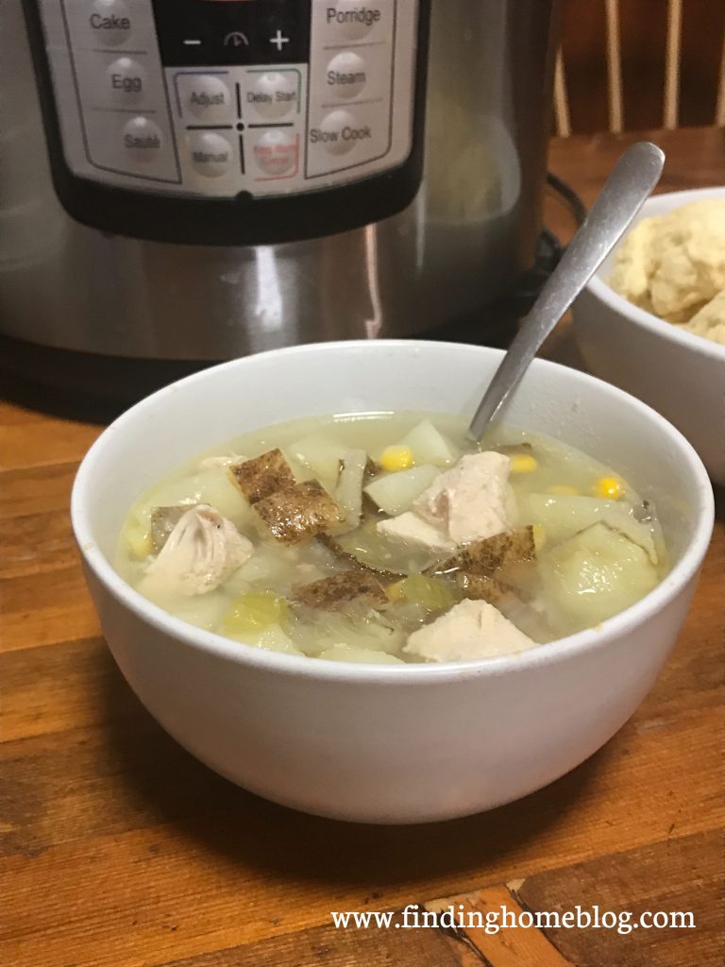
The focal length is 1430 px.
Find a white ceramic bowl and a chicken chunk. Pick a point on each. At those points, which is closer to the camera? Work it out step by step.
White ceramic bowl: at (387, 704), depth: about 28.4 cm
Chicken chunk: at (468, 635), depth: about 31.6 cm
Depths: 28.4 < 31.6
Closer to the camera: white ceramic bowl
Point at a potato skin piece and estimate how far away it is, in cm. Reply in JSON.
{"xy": [493, 554], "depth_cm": 35.6}
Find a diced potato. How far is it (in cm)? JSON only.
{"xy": [584, 517], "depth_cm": 37.4}
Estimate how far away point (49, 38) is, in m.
0.402
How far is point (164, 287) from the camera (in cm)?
44.0
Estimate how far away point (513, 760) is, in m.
0.298
